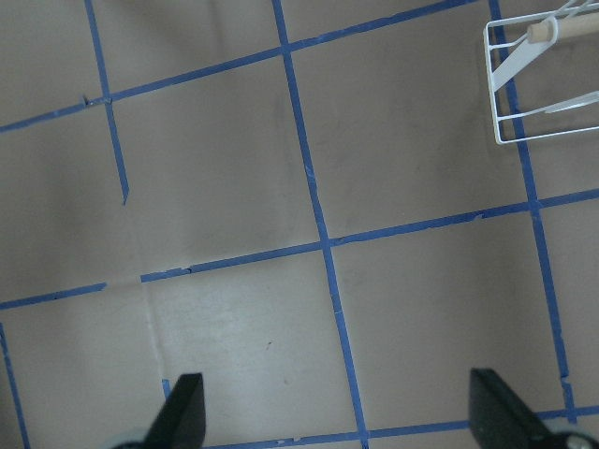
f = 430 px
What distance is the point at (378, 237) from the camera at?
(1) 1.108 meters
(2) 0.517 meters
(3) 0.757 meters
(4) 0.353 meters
2

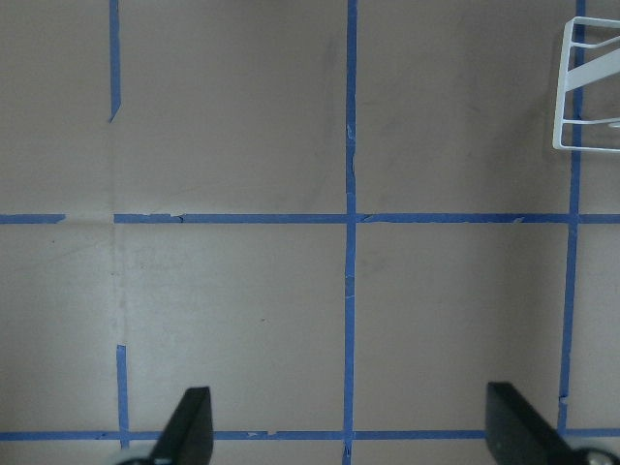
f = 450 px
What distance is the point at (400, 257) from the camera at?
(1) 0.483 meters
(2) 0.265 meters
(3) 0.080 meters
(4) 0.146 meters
1

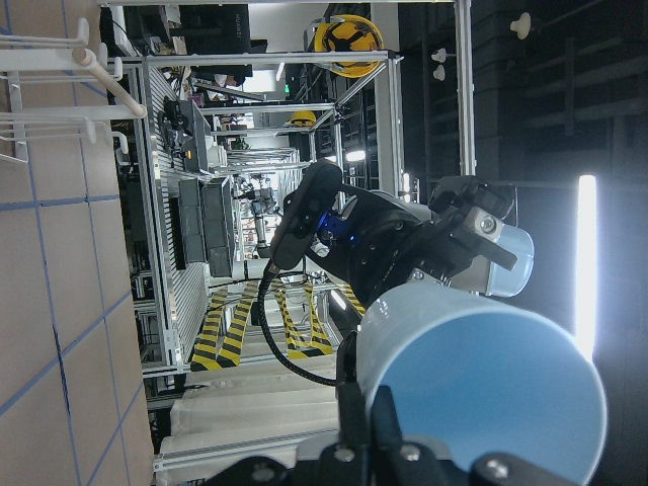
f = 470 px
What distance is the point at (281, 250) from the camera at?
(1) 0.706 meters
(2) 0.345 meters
2

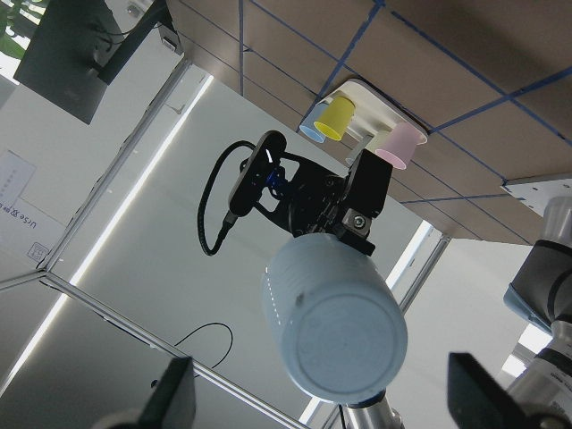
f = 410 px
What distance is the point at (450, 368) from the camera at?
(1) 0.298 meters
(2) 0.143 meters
2

